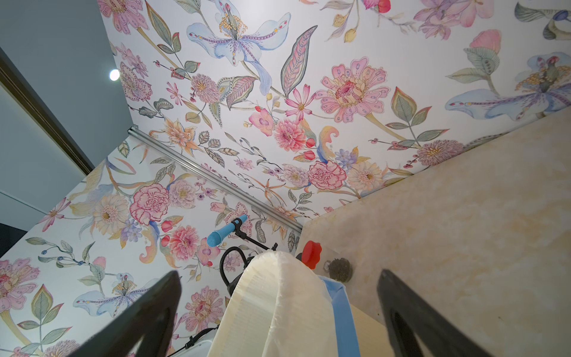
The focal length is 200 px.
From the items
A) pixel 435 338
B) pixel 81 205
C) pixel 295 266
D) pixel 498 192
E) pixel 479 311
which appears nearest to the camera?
pixel 435 338

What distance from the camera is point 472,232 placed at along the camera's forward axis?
361 millimetres

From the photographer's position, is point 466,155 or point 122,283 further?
point 122,283

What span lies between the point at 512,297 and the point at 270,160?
0.629m

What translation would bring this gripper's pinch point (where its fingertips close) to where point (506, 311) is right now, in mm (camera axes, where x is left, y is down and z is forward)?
(-319, 133, 185)

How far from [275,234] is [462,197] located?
791mm

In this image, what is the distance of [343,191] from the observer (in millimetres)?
716

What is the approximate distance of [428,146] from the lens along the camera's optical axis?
0.472m

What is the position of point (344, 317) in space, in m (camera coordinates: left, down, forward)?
(-0.079, 0.165, 0.241)

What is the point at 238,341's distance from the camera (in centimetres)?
39.3

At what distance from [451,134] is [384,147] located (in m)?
0.133

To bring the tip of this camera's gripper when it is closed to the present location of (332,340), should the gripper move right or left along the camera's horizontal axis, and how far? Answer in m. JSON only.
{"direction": "right", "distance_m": 0.059}

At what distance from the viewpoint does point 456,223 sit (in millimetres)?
393

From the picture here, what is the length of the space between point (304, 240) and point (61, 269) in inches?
35.64

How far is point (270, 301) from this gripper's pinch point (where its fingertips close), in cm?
38.1

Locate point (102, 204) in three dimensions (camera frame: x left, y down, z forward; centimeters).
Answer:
(71.1, 12.4, 80.2)

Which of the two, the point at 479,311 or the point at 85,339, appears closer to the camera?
the point at 479,311

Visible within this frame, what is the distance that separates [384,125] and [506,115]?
0.203m

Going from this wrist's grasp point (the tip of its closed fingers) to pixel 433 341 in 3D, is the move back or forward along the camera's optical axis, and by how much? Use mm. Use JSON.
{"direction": "back", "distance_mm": 31}

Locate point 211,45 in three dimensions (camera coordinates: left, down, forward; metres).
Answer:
(0.166, -0.289, 0.494)

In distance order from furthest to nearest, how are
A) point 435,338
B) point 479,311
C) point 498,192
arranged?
point 498,192
point 479,311
point 435,338

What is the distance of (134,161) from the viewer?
91.3 cm

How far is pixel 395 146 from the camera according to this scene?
504 millimetres

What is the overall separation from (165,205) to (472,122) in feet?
3.440

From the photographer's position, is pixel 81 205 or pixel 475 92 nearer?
pixel 475 92

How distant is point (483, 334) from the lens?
0.289m

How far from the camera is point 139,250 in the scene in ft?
2.598
